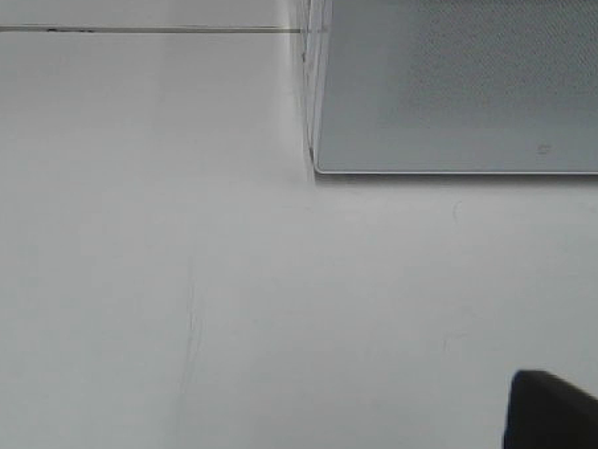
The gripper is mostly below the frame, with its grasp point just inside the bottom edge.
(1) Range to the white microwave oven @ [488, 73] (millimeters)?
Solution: 458 mm
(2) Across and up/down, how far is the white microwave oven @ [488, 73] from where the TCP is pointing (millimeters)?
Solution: right 173 mm; up 37 mm
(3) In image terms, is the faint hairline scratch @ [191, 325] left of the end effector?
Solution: yes
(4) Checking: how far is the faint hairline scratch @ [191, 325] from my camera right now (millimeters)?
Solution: 452 mm
